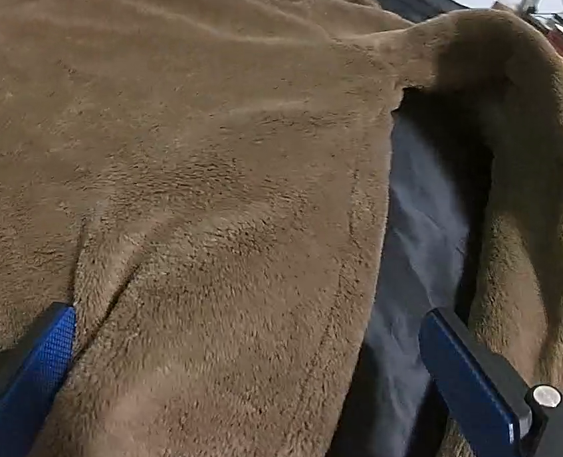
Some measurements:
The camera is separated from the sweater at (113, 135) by 0.15 m.
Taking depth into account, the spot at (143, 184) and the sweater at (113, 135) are 0.03 m apart.
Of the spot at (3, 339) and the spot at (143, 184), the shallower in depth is the spot at (3, 339).
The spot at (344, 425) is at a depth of 0.11 m.
